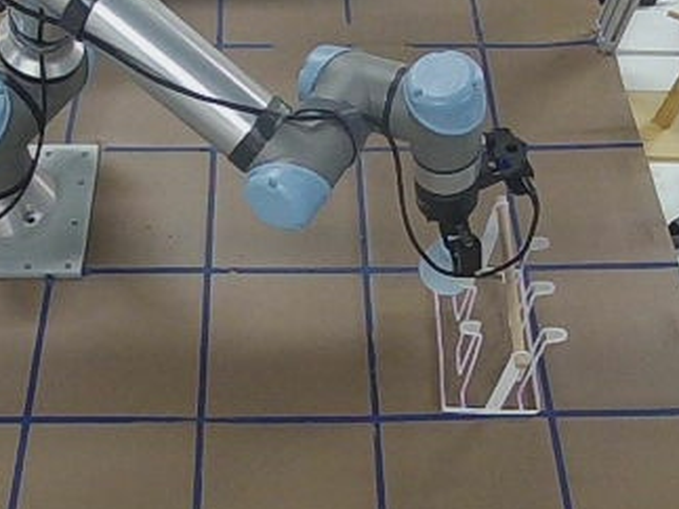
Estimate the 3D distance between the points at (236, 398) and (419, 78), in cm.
51.6
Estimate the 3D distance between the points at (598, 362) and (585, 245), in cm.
20.1
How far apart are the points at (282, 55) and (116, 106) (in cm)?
31.4
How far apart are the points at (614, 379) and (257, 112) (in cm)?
66.5
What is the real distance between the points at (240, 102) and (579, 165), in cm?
75.6
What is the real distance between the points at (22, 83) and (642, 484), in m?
0.988
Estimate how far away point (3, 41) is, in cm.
105.2
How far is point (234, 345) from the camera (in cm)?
111.7
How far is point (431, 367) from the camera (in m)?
1.097
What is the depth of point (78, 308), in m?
1.150
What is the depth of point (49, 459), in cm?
103.5
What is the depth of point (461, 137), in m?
0.773
